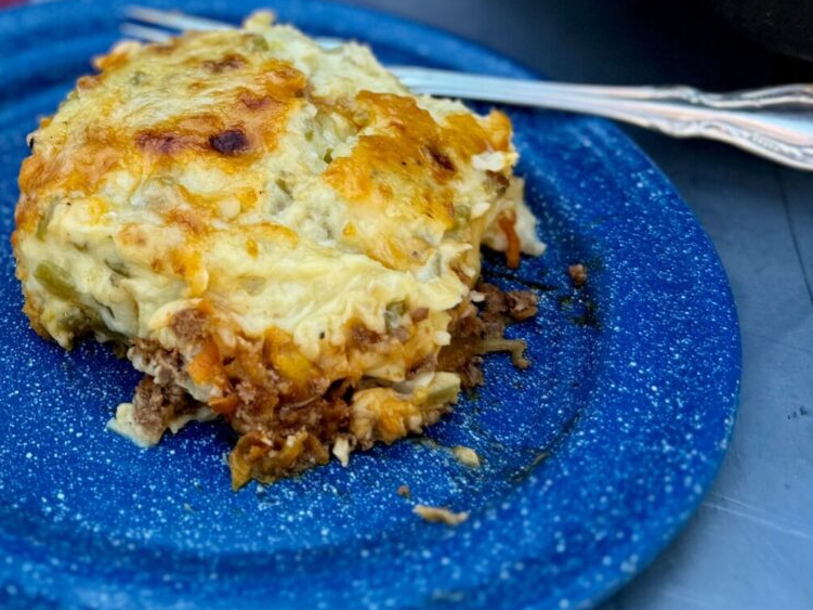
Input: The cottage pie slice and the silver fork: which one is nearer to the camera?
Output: the cottage pie slice
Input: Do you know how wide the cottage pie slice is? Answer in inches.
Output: 4.0 inches
